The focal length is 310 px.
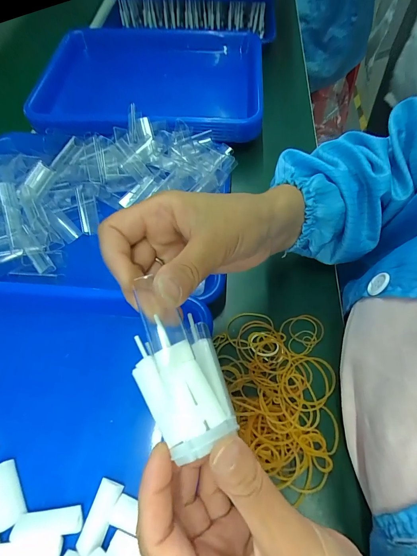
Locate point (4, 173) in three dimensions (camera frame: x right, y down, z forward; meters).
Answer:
(-0.262, -0.135, 0.404)

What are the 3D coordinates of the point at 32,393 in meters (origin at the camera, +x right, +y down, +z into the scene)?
(-0.164, 0.108, 0.292)

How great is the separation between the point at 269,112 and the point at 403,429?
122.4 centimetres

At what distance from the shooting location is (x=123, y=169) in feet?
1.270

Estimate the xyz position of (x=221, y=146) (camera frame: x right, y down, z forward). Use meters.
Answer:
(0.017, -0.172, 0.410)

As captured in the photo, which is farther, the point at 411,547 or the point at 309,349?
the point at 309,349

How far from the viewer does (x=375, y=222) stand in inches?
11.64

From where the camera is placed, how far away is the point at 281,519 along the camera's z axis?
14.1 centimetres

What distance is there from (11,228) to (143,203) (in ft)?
0.791

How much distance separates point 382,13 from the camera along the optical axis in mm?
609

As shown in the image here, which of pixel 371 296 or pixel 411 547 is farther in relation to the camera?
pixel 371 296

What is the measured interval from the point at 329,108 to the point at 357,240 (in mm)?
1411

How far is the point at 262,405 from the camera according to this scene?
27.2 centimetres

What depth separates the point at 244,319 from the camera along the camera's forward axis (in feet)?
1.076

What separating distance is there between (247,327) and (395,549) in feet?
0.623

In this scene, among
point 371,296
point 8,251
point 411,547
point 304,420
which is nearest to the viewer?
point 411,547

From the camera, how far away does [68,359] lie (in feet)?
1.002

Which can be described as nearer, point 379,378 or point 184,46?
point 379,378

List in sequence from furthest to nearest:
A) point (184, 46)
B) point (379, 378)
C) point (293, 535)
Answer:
1. point (184, 46)
2. point (379, 378)
3. point (293, 535)

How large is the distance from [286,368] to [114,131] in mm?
362

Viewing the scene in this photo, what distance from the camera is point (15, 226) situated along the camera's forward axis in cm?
35.7

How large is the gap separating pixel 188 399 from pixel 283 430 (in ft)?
0.454

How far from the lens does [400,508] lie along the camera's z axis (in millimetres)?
184
